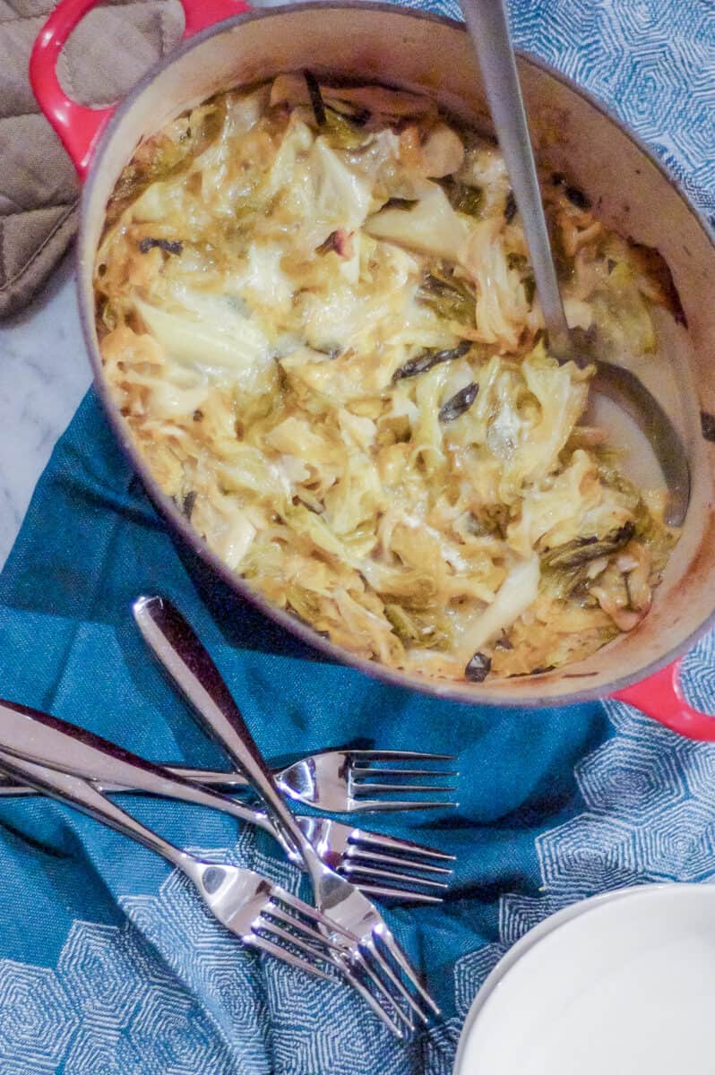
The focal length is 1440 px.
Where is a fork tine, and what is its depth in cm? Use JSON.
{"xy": [399, 756], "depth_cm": 57.2}
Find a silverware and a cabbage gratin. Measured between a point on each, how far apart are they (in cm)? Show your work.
Silverware: pixel (330, 890), depth ≈ 56.0 cm
Cabbage gratin: pixel (378, 378), depth ≈ 54.8 cm
Difference in the image plane ≈ 19.8 cm
Depth difference = 56.0 - 54.8 = 1.2 cm
Total distance = √(difference in the image plane² + depth difference²) = √(19.8² + 1.2²) = 19.8 cm
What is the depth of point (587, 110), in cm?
51.7
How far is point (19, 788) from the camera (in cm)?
55.2
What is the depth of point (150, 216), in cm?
52.5
